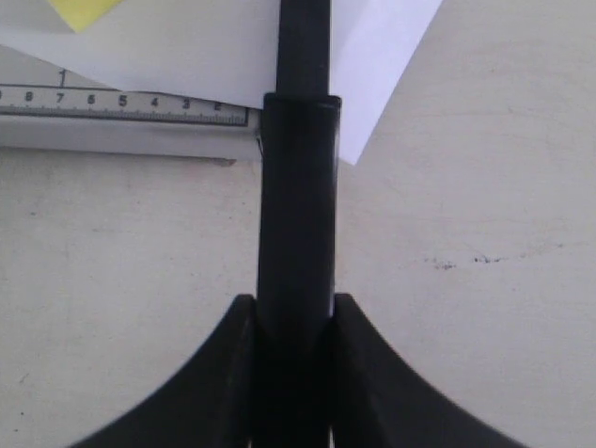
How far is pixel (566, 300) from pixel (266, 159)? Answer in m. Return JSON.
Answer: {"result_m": 0.142}
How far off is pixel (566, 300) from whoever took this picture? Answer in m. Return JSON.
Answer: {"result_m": 0.181}
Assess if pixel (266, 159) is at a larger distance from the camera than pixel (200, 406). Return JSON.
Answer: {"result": true}
